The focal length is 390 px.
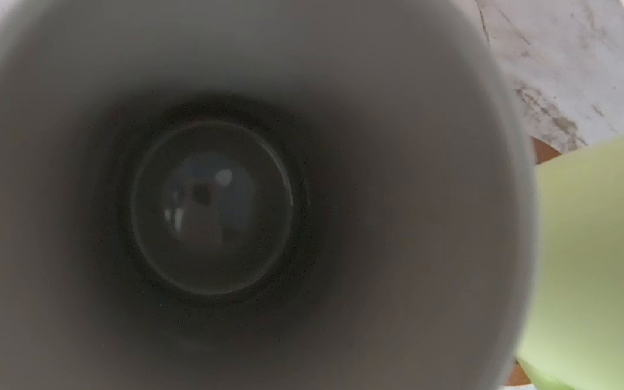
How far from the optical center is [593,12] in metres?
0.248

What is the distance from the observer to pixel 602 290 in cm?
11.7

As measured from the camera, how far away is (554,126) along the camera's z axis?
233 mm

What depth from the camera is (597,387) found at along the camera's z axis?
0.435 ft

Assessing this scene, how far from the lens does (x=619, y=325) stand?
0.374 ft

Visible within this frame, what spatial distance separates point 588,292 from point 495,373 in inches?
2.99

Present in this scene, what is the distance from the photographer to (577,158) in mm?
144

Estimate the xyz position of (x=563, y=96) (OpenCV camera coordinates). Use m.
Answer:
(0.124, -0.047, 0.237)

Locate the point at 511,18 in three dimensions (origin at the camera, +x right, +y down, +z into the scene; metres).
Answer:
(0.099, -0.085, 0.233)

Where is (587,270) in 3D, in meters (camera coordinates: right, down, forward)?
(0.069, 0.019, 0.121)

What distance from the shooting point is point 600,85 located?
0.800ft

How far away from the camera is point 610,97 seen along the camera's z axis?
0.804 feet

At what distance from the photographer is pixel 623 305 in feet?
0.369
